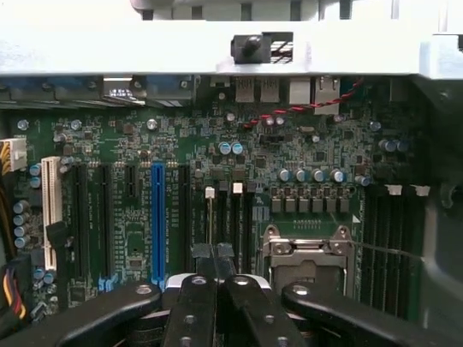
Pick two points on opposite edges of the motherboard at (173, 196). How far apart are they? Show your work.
Actual span ≈ 30.7 cm
Edges: (15, 198), (421, 193)
Span in the image = √((421 - 15)² + (198 - 193)²) = 406 px
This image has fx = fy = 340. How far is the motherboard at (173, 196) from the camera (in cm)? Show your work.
Distance from the camera = focal length × actual span / span in the image = 340 × 30.7 / 406 = 25.7 cm
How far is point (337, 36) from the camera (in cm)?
10.6
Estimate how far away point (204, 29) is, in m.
0.106
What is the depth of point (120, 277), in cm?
26.9
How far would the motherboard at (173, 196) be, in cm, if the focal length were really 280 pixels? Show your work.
Distance from the camera = focal length × actual span / span in the image = 280 × 30.7 / 406 = 21.2 cm
